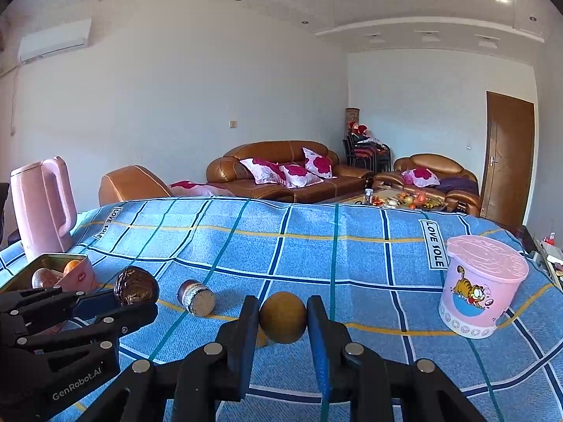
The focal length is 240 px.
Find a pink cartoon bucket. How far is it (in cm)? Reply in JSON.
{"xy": [480, 259], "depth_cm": 17.1}
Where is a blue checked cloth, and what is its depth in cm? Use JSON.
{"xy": [380, 288], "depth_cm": 27.1}
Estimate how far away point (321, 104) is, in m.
3.418
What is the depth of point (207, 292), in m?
0.238
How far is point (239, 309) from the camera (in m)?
0.249
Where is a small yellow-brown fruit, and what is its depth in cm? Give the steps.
Location: (282, 312)
Edges: (283, 291), (283, 343)
Size in pixels = 343 - 291 = 52 px
Physical size ≈ 2.6 cm
Distance = focal length × physical size / size in pixels = 240 × 2.6 / 52 = 12.0 cm
